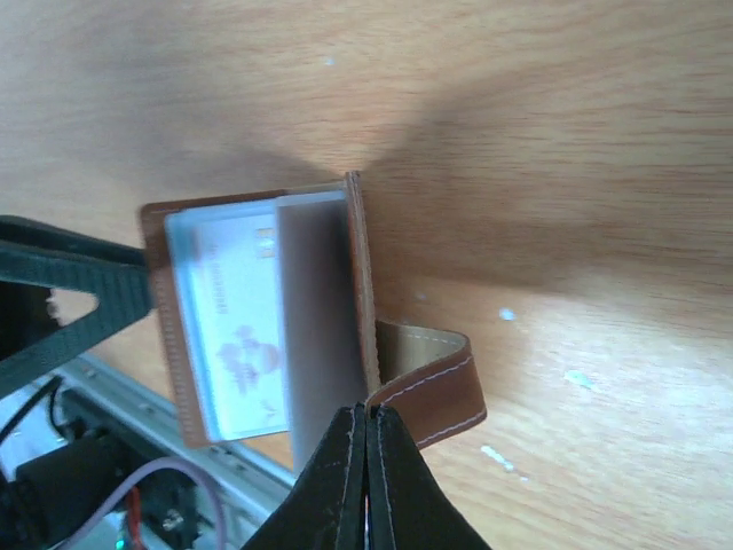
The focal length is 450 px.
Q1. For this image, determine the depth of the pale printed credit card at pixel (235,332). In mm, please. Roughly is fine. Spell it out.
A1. one hundred sixty-two millimetres

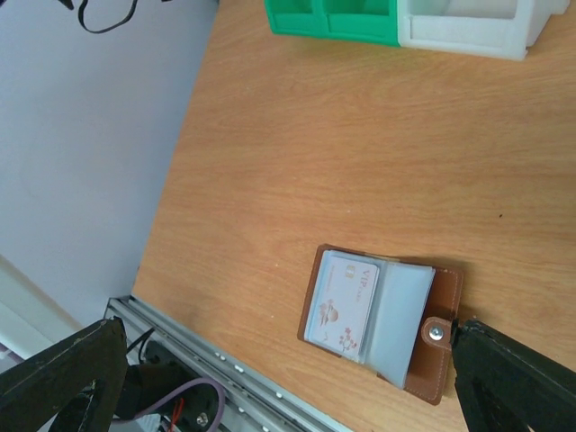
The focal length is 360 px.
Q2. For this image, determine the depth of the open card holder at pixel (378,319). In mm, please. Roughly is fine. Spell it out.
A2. three hundred fifteen millimetres

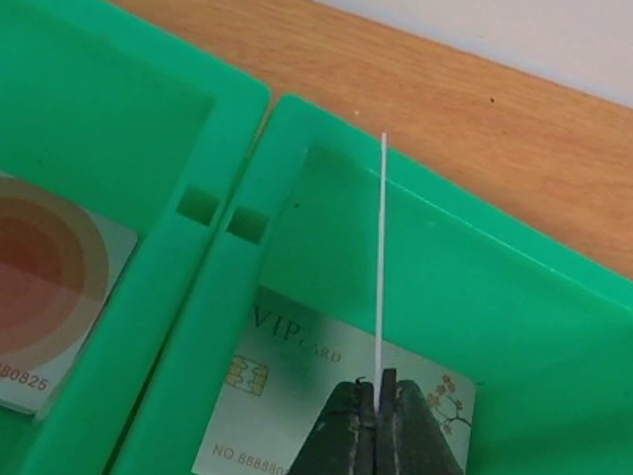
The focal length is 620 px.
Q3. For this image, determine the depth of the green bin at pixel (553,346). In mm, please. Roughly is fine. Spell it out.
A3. one hundred seventy-eight millimetres

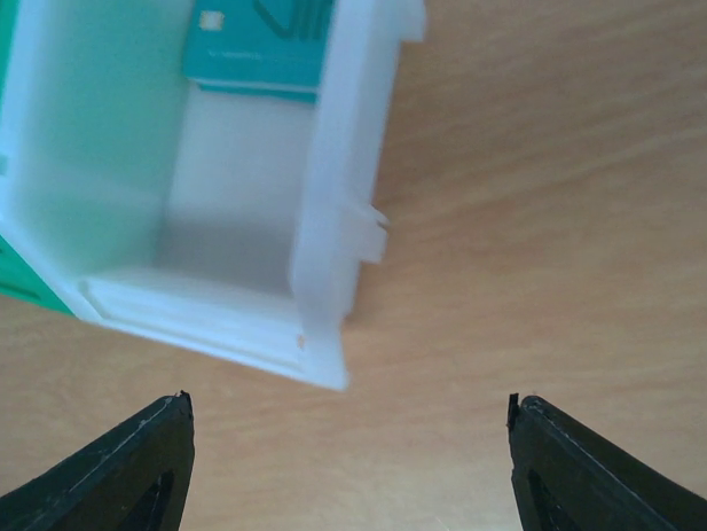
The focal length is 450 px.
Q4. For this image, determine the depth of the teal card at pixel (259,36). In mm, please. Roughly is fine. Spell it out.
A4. one hundred ninety-seven millimetres

